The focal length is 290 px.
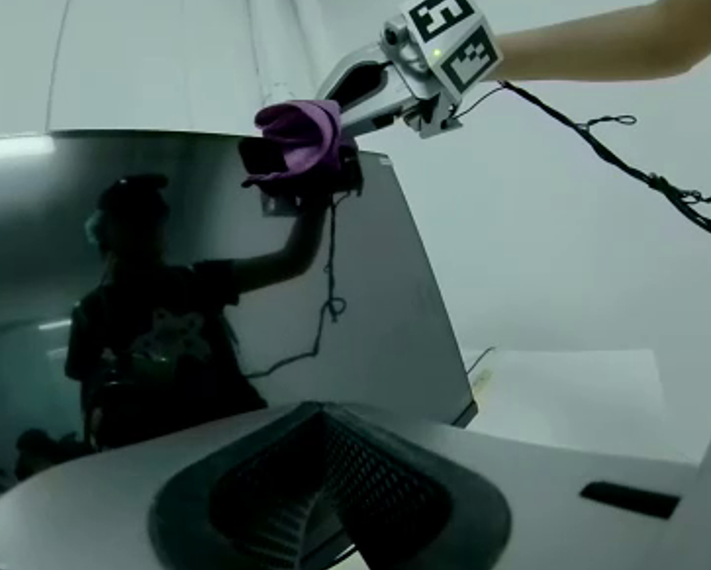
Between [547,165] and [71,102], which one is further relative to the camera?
[547,165]

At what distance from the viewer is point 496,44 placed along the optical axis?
202 mm

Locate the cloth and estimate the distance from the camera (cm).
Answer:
[298,138], 25.3 cm

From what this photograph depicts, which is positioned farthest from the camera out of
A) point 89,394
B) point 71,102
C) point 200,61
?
point 200,61

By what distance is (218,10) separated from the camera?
1.997ft

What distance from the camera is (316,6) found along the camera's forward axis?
0.81m

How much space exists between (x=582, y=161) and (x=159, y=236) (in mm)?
858

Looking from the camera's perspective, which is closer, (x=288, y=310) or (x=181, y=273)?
(x=181, y=273)

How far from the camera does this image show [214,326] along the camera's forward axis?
19.2cm

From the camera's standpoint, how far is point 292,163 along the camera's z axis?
25.7 centimetres

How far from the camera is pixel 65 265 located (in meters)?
0.13

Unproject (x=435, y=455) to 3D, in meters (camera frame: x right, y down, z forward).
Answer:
(0.020, 0.043, 0.069)

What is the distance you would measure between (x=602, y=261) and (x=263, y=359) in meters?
0.79

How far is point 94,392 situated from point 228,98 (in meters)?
0.76

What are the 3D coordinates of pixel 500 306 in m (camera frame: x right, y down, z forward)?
(0.400, 0.064, 0.786)

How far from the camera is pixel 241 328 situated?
8.08 inches

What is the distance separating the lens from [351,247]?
301 millimetres

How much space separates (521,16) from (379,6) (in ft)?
1.51
